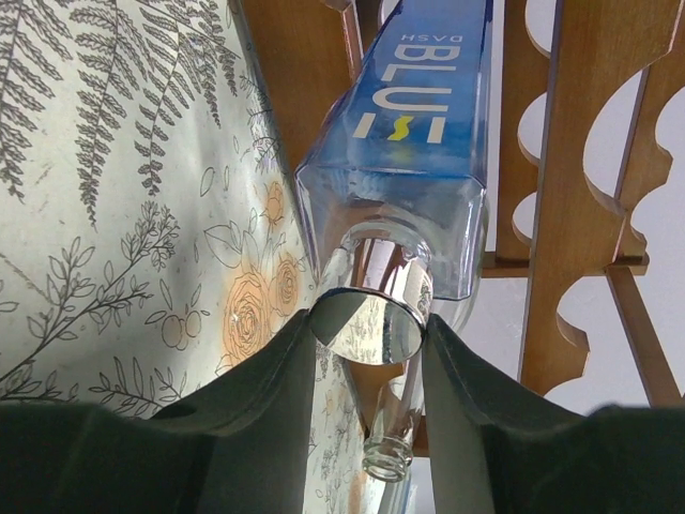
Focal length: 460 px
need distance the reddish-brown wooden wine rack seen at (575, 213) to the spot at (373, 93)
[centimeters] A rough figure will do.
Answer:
10 centimeters
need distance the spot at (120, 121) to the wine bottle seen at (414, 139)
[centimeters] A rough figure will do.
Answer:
8 centimeters
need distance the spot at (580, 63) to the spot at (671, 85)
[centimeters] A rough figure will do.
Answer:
27 centimeters
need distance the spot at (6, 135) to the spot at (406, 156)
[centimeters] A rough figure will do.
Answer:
10 centimeters
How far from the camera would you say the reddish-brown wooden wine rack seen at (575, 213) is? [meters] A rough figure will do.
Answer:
0.19 meters
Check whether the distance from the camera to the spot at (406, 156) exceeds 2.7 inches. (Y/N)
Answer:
Y
